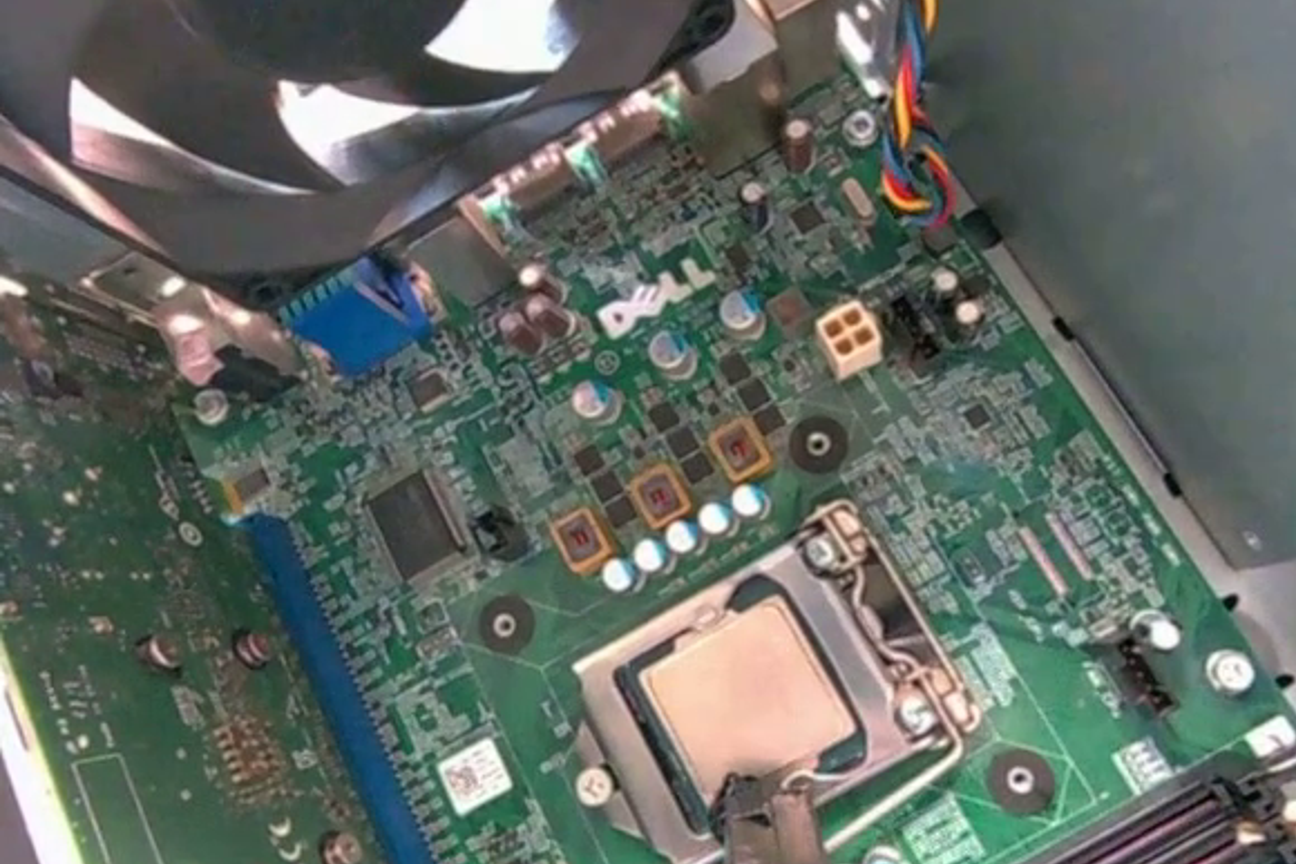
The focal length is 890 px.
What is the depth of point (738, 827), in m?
0.136
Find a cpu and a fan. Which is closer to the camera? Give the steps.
Cpu: at (745, 695), depth ~ 17.2 cm
Fan: at (334, 48), depth ~ 11.1 cm
Compare the depths: 11.1 < 17.2
Answer: fan
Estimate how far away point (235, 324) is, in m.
0.186
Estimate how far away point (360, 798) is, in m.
0.173
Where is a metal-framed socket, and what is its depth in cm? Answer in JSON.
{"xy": [897, 610], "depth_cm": 17.5}
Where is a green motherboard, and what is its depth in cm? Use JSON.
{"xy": [961, 496], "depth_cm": 17.9}
